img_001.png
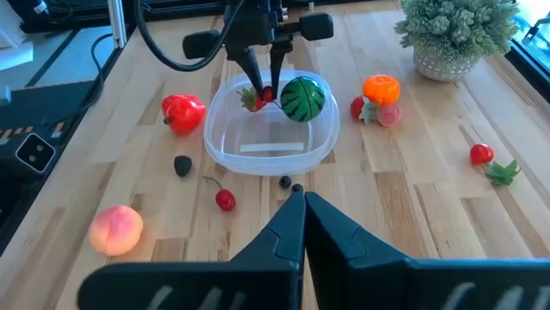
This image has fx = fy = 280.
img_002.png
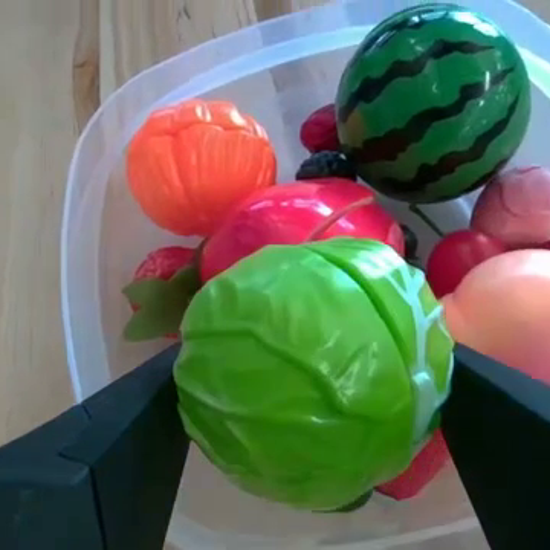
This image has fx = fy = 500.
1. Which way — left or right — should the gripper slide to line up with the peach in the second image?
right
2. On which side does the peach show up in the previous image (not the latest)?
left
